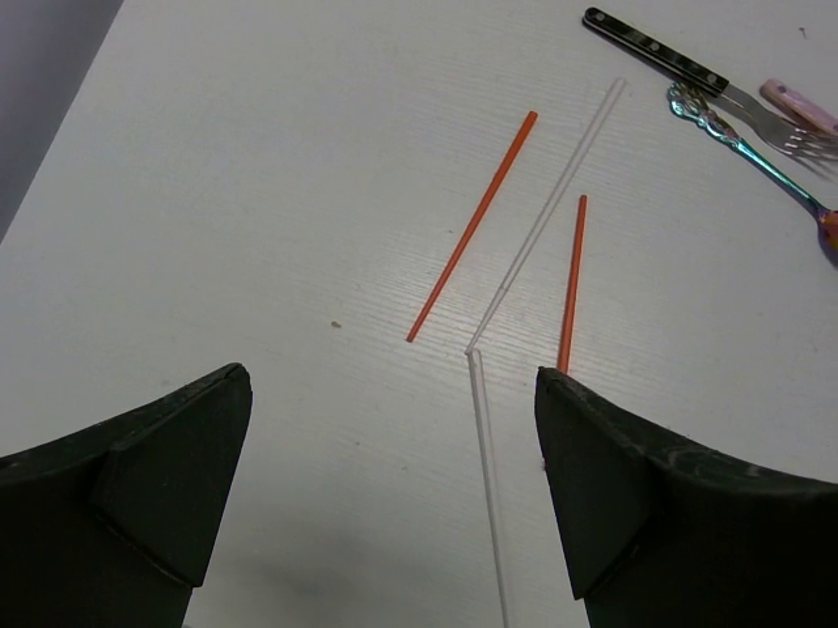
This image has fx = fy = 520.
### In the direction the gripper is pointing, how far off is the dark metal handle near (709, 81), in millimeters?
278 mm

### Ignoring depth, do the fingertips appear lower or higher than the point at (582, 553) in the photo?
higher

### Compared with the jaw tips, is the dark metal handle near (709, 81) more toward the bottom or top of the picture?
top

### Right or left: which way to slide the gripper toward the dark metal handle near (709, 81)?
right

